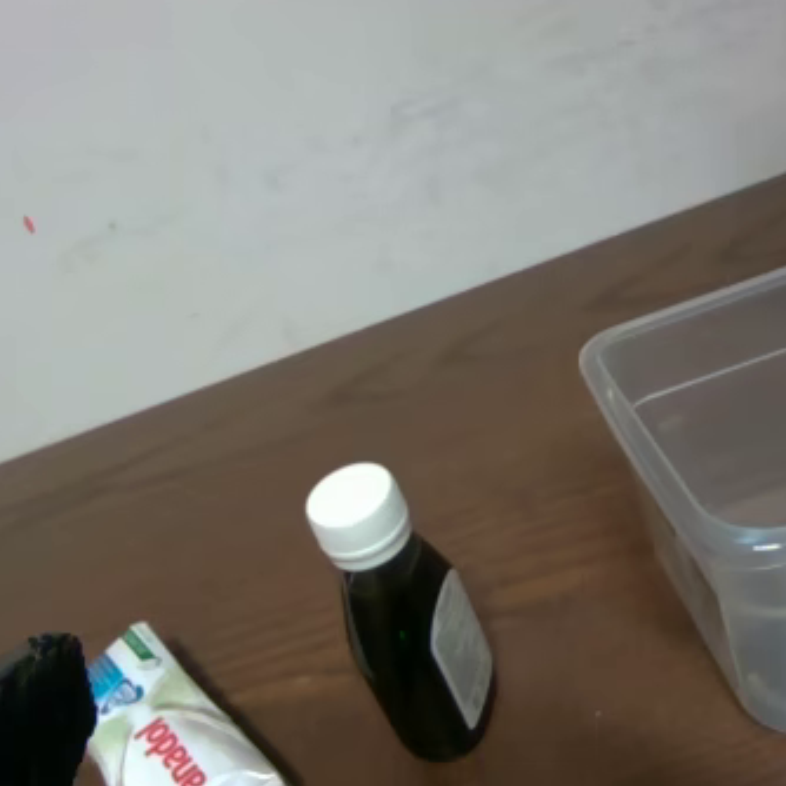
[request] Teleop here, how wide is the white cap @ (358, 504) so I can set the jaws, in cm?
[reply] 2.8 cm
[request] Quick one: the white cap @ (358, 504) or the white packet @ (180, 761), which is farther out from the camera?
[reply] the white packet
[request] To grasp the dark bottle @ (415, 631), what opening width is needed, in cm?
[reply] 4.2 cm
